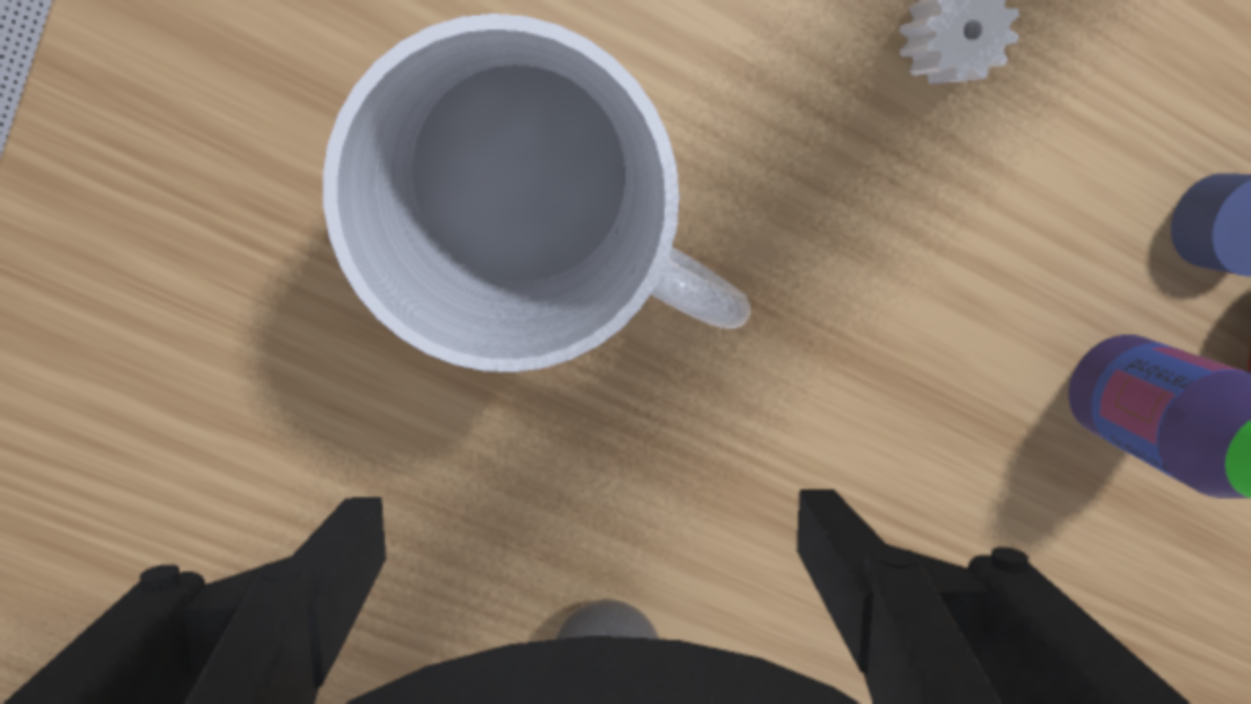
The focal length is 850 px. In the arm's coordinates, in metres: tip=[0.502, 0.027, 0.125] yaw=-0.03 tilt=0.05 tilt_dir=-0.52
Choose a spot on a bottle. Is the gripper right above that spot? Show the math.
Bottle: at (1169, 411)
Spot straight below the gripper: (569, 309)
Gap right in the picture ≈ 0.196 m
Gap up in the picture ≈ -0.027 m
Picture right, in the arm's axes = (cos(yaw), sin(yaw)) = (cos(-0.03), sin(-0.03)) = (1.000, -0.030)
Picture up, in the arm's axes = (-sin(yaw), cos(yaw)) = (0.030, 1.000)
Move = gap right · picture right + gap up · picture up = 0.196 · (1.000, -0.030) + (-0.027) · (0.030, 1.000) = (0.195, -0.033) m
Goal = tip + move = (0.502, 0.027) + (0.195, -0.033) = (0.697, -0.006) m
Distance to move = √(0.195² + (-0.033)²) = 0.198 m
Lined up (within 0.02 m)? 0.198 ≥ 0.02, so no
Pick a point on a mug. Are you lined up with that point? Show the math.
Mug: at (509, 196)
Spot straight below the gripper: (569, 309)
Gap right in the picture ≈ -0.020 m
Gap up in the picture ≈ 0.040 m
Picture right, in the arm's axes = (cos(yaw), sin(yaw)) = (cos(-0.03), sin(-0.03)) = (1.000, -0.030)
Picture up, in the arm's axes = (-sin(yaw), cos(yaw)) = (0.030, 1.000)
Move = gap right · picture right + gap up · picture up = -0.020 · (1.000, -0.030) + 0.040 · (0.030, 1.000) = (-0.019, 0.041) m
Goal = tip + move = (0.502, 0.027) + (-0.019, 0.041) = (0.483, 0.068) m
Distance to move = √((-0.019)² + 0.041²) = 0.045 m
Lined up (within 0.02 m)? 0.045 ≥ 0.02, so no
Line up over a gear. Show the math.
Gear: at (958, 38)
Spot straight below the gripper: (569, 309)
Gap right in the picture ≈ 0.126 m
Gap up in the picture ≈ 0.092 m
Picture right, in the arm's axes = (cos(yaw), sin(yaw)) = (cos(-0.03), sin(-0.03)) = (1.000, -0.030)
Picture up, in the arm's axes = (-sin(yaw), cos(yaw)) = (0.030, 1.000)
Move = gap right · picture right + gap up · picture up = 0.126 · (1.000, -0.030) + 0.092 · (0.030, 1.000) = (0.129, 0.088) m
Goal = tip + move = (0.502, 0.027) + (0.129, 0.088) = (0.631, 0.115) m
Distance to move = √(0.129² + 0.088²) = 0.156 m
Lined up already (within 0.02 m)? 0.156 ≥ 0.02, so no
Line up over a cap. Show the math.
Cap: at (1214, 223)
Spot straight below the gripper: (569, 309)
Gap right in the picture ≈ 0.226 m
Gap up in the picture ≈ 0.031 m
Picture right, in the arm's axes = (cos(yaw), sin(yaw)) = (cos(-0.03), sin(-0.03)) = (1.000, -0.030)
Picture up, in the arm's axes = (-sin(yaw), cos(yaw)) = (0.030, 1.000)
Move = gap right · picture right + gap up · picture up = 0.226 · (1.000, -0.030) + 0.031 · (0.030, 1.000) = (0.227, 0.024) m
Goal = tip + move = (0.502, 0.027) + (0.227, 0.024) = (0.729, 0.051) m
Distance to move = √(0.227² + 0.024²) = 0.228 m
Lined up already (within 0.02 m)? 0.228 ≥ 0.02, so no
